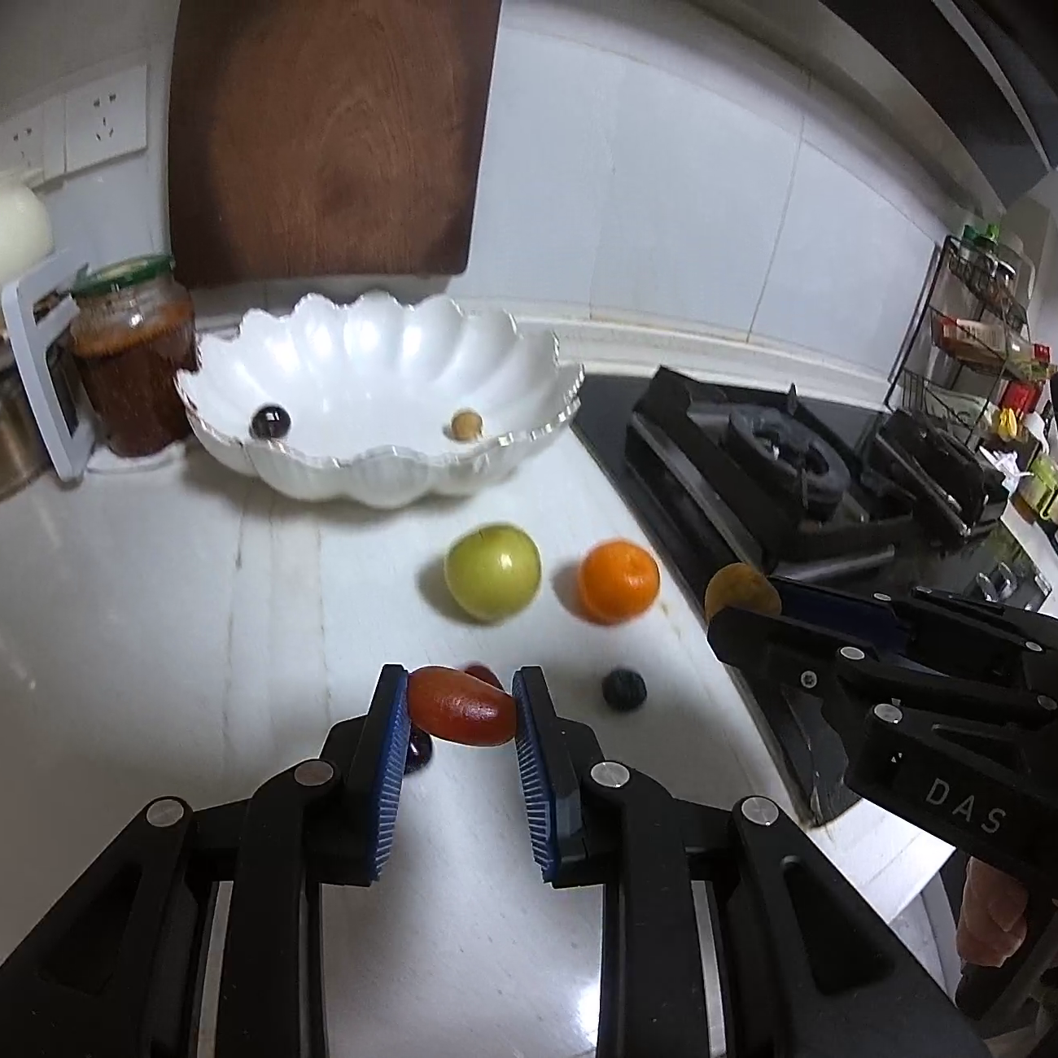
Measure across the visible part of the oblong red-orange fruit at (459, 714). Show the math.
Real span ~ 1.8 cm
Endpoints: (455, 743), (467, 671)
Apparent span = sqrt((467 - 455)**2 + (743 - 671)**2) = 73 px
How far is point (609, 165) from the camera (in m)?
0.370
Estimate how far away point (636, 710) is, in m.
0.224
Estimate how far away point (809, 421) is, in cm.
39.5
